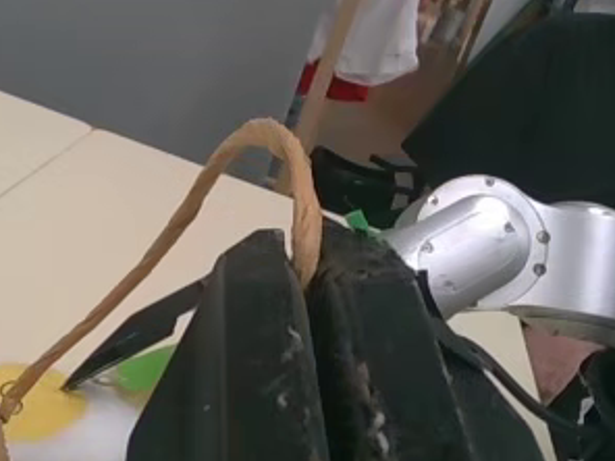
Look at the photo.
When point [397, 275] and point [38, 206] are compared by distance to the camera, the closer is point [397, 275].
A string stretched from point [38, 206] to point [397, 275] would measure 20.5 in.
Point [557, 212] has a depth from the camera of 14.1 in.
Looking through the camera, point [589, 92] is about 37.0 in away.
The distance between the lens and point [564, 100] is 37.1 in.
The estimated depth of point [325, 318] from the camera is 3.0 in.
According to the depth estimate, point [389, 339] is 2.8 in from the camera.
